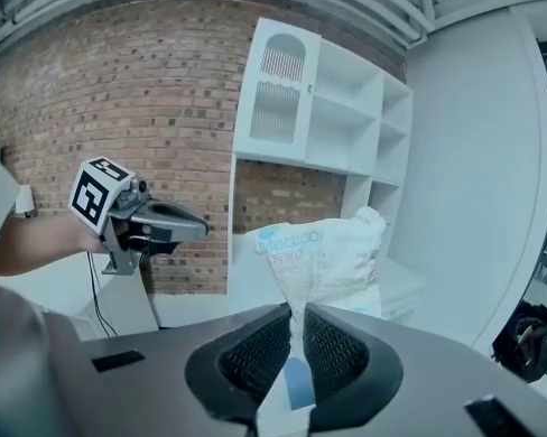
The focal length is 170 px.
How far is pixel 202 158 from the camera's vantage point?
0.923 meters

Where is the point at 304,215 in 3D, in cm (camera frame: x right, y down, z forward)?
(20.5, -1.9, 112.4)

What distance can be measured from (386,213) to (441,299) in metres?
0.736

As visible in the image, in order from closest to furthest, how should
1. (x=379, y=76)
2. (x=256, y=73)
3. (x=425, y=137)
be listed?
(x=256, y=73) < (x=379, y=76) < (x=425, y=137)

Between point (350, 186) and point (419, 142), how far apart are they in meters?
0.719

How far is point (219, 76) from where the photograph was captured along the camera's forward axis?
0.818 meters

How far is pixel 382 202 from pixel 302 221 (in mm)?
576

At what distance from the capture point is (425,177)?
91.7 cm

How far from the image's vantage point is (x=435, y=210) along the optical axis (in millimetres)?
845

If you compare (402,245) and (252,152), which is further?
(402,245)

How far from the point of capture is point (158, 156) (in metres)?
0.869

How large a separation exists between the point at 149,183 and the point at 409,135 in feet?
5.265

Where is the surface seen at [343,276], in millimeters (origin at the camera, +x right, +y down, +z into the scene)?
(51, 43, 113)

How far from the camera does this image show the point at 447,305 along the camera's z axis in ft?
2.259

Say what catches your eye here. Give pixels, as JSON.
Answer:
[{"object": "bag", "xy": [317, 259]}]

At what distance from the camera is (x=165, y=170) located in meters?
0.896

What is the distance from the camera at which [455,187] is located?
2.318 feet

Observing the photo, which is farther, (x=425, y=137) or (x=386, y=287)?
(x=425, y=137)
